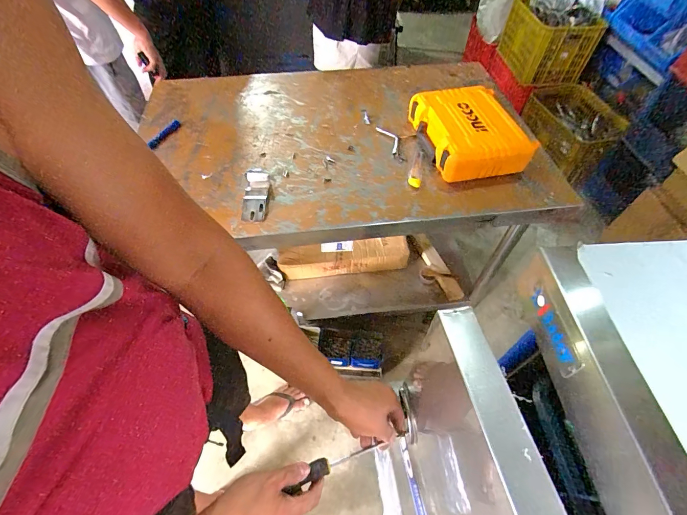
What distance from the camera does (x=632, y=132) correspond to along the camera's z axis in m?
1.62

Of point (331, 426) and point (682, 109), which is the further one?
point (682, 109)

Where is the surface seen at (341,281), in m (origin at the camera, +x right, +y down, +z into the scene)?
(-0.008, 0.106, 1.483)

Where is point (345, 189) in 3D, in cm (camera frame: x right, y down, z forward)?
(0.6, -18.0, 89.7)

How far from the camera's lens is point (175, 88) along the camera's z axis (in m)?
1.20

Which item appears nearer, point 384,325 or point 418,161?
point 418,161

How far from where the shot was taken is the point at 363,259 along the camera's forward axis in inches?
55.83

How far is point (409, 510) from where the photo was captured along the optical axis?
3.597ft

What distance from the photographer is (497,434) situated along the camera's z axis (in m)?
0.27

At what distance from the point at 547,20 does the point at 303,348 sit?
2.22 m

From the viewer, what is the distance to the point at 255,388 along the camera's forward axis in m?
1.37

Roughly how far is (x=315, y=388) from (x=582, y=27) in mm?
2240

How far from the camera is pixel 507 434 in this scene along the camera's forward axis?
0.893ft

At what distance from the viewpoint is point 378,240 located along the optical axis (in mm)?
1417

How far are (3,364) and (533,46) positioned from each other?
2.50 meters

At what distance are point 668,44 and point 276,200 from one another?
2131 mm

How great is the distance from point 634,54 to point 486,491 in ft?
7.41

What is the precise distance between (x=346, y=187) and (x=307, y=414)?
34.61 inches

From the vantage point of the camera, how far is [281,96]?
3.765ft

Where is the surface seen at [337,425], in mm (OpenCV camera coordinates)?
(-22, 628, 1272)

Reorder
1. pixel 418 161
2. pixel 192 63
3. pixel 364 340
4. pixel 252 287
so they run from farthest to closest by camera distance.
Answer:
1. pixel 192 63
2. pixel 364 340
3. pixel 418 161
4. pixel 252 287

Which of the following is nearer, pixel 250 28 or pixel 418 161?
pixel 418 161

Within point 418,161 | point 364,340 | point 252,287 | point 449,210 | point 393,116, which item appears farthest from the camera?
point 364,340
